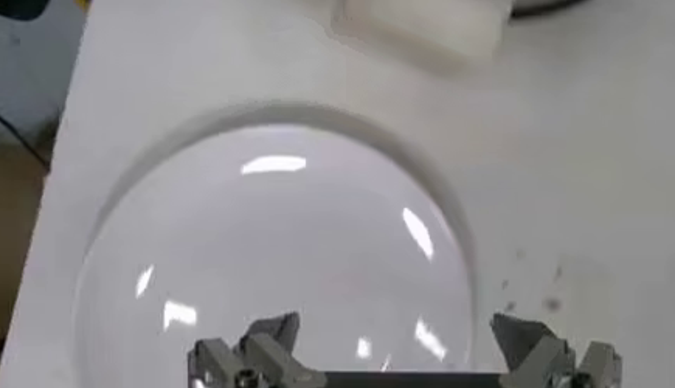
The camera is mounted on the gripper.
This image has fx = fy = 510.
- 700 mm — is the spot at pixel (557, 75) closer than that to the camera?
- Yes
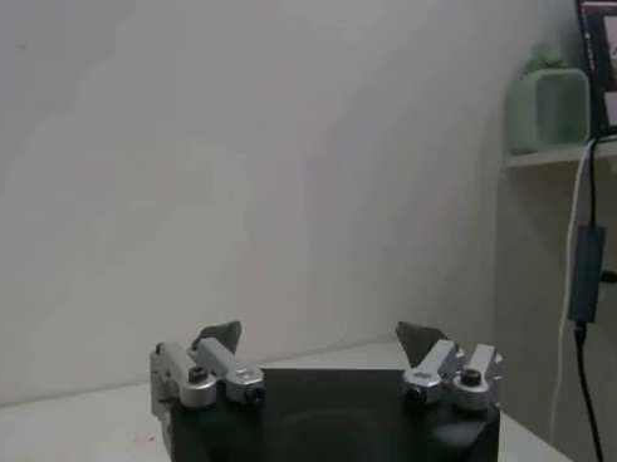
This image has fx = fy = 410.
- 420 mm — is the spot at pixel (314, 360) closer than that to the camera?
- No
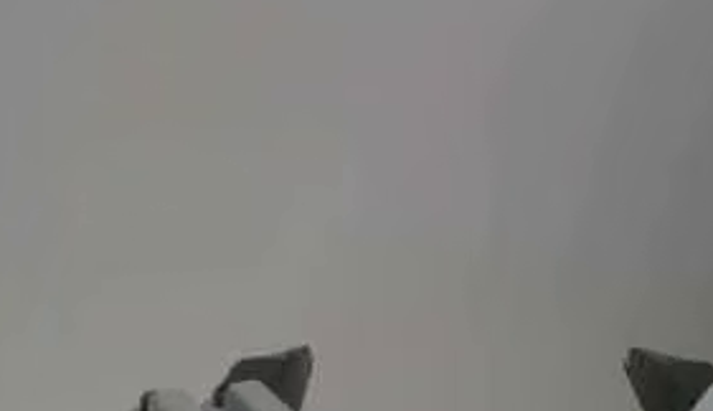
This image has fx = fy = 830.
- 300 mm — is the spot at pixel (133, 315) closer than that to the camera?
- No
